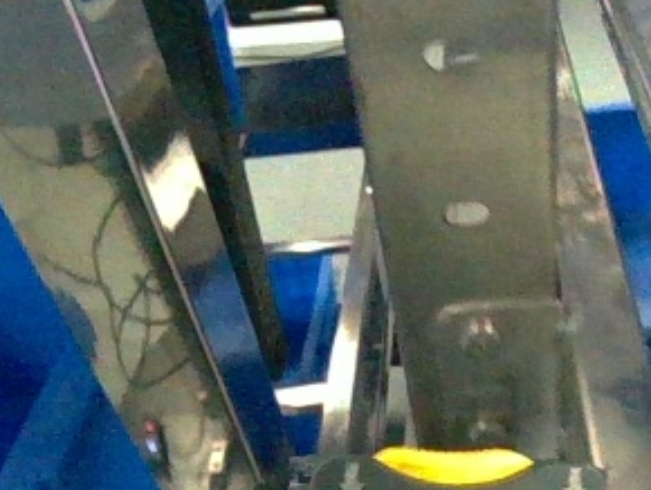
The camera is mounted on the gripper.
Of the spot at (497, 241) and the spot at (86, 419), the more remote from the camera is the spot at (86, 419).
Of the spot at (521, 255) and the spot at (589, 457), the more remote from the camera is the spot at (589, 457).
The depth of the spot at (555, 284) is 25.1 centimetres.
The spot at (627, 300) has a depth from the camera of 30.6 centimetres.
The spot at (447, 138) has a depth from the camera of 23.0 centimetres.
